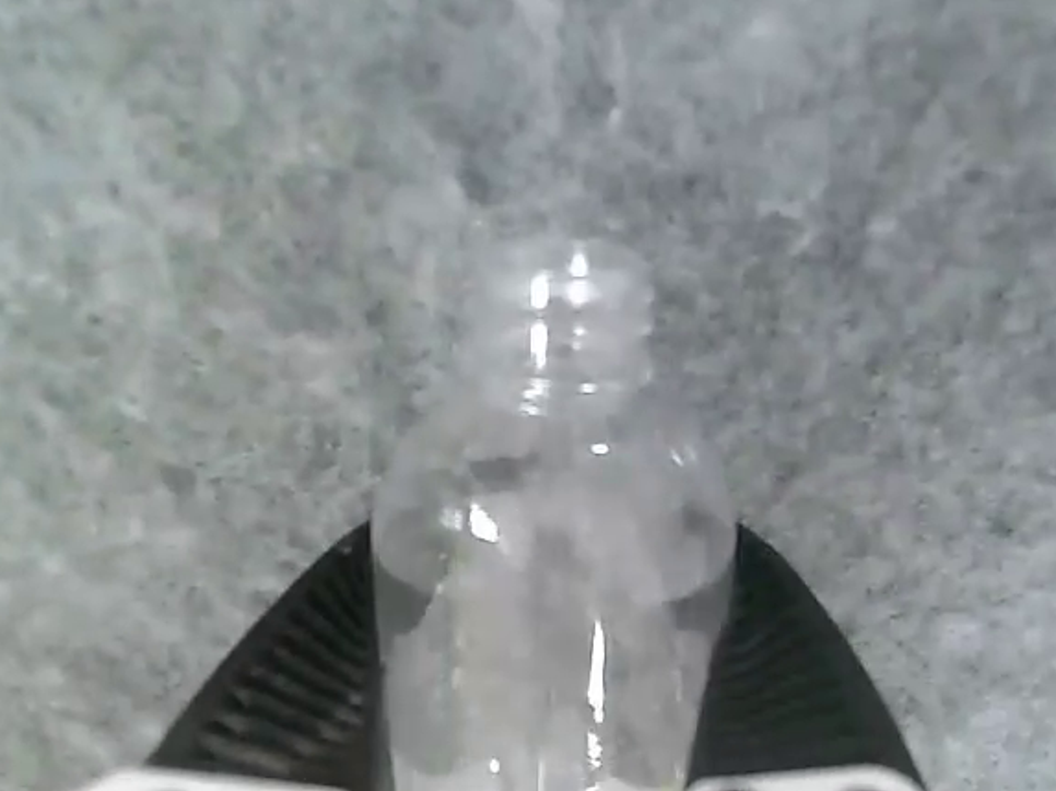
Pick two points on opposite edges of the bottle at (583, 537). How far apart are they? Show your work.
True size ≈ 4.9 cm
Opposite edges: (373, 537), (734, 537)
Size in the image = 734 − 373 = 361 px
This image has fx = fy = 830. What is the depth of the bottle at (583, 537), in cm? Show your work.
Distance from the camera = focal length × true size / size in the image = 830 × 4.9 / 361 = 11.3 cm
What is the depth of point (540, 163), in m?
0.102
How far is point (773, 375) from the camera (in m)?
0.114
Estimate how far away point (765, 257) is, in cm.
10.8
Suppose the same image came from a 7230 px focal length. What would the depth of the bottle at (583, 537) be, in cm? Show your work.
Distance from the camera = focal length × true size / size in the image = 7230 × 4.9 / 361 = 98.1 cm
